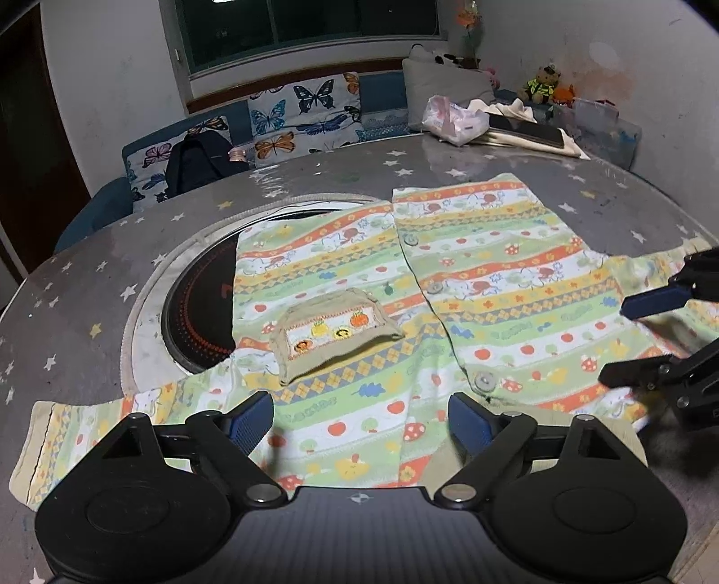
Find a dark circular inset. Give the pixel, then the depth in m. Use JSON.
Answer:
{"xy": [197, 310], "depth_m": 0.278}

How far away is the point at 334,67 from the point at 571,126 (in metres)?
1.474

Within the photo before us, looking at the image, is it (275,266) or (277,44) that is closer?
(275,266)

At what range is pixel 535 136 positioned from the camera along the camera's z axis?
0.485m

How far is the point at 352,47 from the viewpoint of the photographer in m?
1.919

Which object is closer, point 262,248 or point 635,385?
point 635,385

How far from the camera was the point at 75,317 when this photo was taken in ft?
0.975

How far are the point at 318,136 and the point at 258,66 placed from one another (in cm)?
102.9

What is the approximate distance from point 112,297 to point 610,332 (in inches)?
19.15

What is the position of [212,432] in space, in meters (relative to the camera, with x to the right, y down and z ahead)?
(-0.043, 0.033, 0.085)

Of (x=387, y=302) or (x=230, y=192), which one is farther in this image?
(x=230, y=192)

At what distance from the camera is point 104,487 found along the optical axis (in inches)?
1.86

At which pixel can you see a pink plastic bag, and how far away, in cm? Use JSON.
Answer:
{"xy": [453, 118], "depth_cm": 48.0}

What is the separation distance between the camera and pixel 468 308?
0.224m

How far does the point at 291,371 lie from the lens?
0.677 ft

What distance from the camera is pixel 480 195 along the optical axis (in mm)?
333

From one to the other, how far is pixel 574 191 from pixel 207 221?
0.500m

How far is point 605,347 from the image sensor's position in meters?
0.183

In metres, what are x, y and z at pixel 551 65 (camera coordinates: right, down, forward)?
(1.110, -1.465, 1.291)

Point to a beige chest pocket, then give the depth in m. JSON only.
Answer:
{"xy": [335, 333], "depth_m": 0.231}

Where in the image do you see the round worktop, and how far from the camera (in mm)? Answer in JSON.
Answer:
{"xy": [90, 287], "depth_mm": 340}
